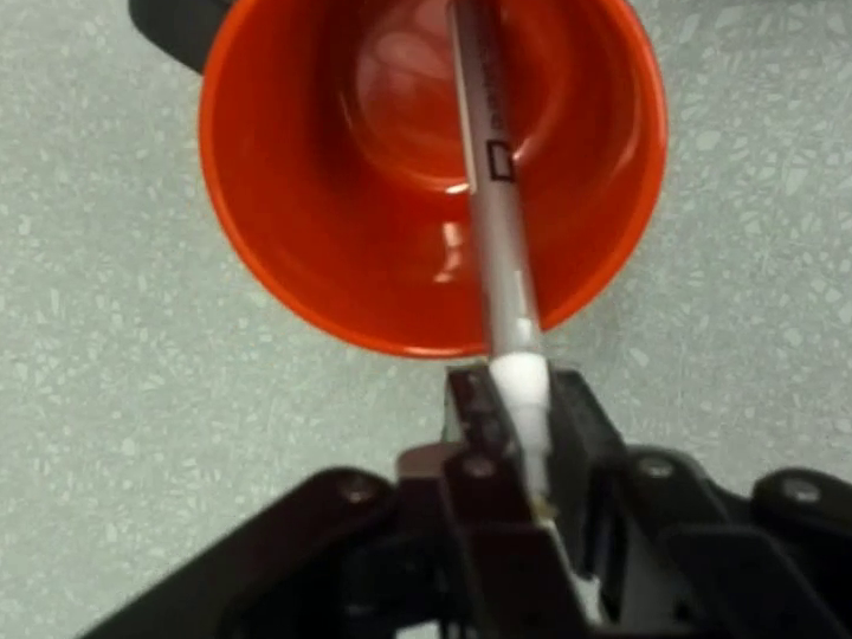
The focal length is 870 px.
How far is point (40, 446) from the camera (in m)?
0.33
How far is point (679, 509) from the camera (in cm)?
11.7
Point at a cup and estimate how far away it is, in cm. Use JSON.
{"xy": [309, 36], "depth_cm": 19.6}
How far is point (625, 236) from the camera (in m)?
0.17
